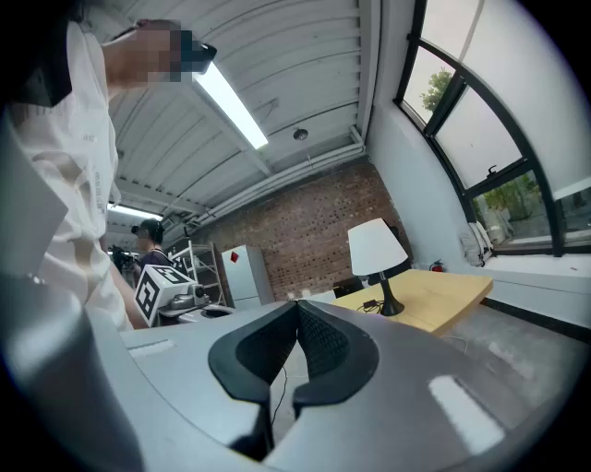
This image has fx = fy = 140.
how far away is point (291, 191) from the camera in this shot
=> The distance between the lens and point (291, 191) is 2.71 meters.
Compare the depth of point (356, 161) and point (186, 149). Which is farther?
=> In this photo, of point (356, 161) and point (186, 149), the more distant one is point (356, 161).
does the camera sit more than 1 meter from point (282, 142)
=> yes
